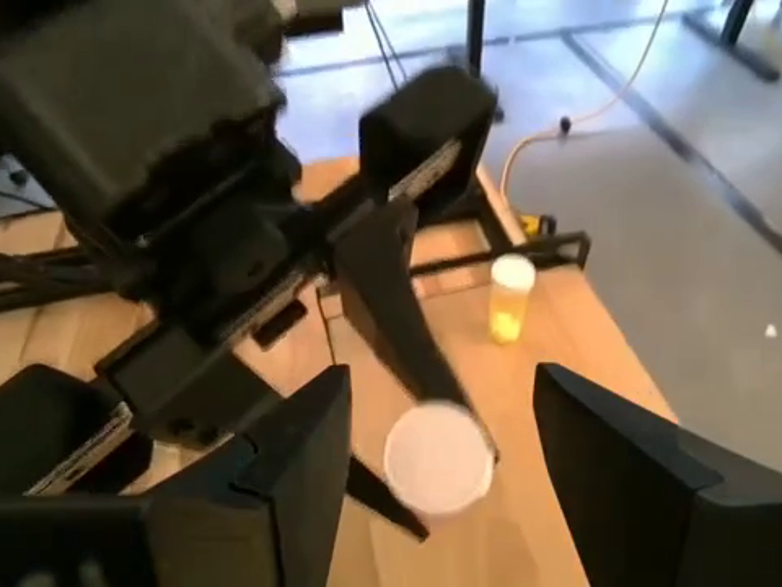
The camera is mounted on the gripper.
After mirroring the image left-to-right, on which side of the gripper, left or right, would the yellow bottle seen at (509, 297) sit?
left
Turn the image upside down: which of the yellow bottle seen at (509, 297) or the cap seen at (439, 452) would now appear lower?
the yellow bottle
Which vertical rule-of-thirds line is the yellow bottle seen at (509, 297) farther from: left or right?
left
